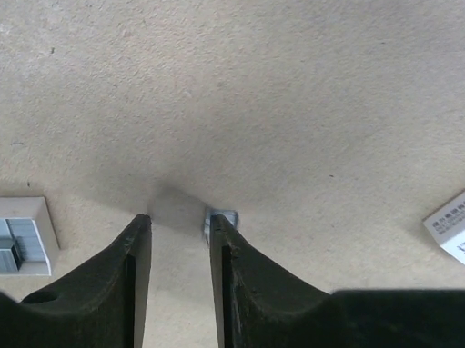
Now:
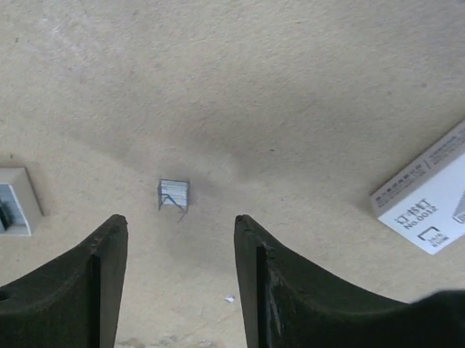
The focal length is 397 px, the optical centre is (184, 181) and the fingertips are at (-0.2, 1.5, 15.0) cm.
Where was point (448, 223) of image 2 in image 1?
out of view
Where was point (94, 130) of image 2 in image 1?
[134, 155]
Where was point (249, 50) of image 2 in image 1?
[325, 70]
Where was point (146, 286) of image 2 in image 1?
[171, 319]
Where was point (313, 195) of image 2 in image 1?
[365, 221]
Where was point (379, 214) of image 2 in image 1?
[441, 242]
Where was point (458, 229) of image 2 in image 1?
out of view
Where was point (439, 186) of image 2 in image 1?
out of view
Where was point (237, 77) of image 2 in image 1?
[308, 99]
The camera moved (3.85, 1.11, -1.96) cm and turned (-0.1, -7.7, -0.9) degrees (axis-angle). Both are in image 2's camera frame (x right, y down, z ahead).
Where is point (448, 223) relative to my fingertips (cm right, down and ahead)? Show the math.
In image 1: out of view, so can't triangulate
Depth ≈ 14.6 cm
Right of the camera = (x - centre x) × depth / focal length = (448 - 184) × 14.6 / 397 = 9.7 cm
Down from the camera = (y - centre y) × depth / focal length = (223 - 181) × 14.6 / 397 = 1.5 cm
From the fingertips = (right, down, depth) - fingertips = (9.7, 1.5, 14.6) - (-0.2, 1.5, 15.0) = (9.9, 0.0, -0.4) cm
Would the fingertips close on that exact spot? no
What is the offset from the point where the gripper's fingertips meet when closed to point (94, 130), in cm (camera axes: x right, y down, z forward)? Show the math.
In image 1: (134, 155)
Lens distortion: small
With the camera's turn undone = (134, 155) rotated by (0.1, 7.7, 0.9) degrees = (188, 154)
Disparity in x = 188 - 94 = 94 px
Pixels from centre = 188 - 184 = 4 px
Depth = (focal length × move right - pixels from centre × move ahead) / disparity = (397 × 3.85 - 4 × (-1.96)) / 94 = (1528.45 - (-7.84)) / 94 = 1536.29 / 94 = 16.3 cm
Right of the camera = (x - centre x) × depth / focal length = (94 - 184) × 16.3 / 397 = -3.7 cm
Down from the camera = (y - centre y) × depth / focal length = (130 - 181) × 16.3 / 397 = -2.1 cm
From the fingertips = (right, down, depth) - fingertips = (-3.7, -2.1, 16.3) - (-0.2, 1.5, 15.0) = (-3.5, -3.6, 1.3) cm
Would the fingertips close on that exact spot? no
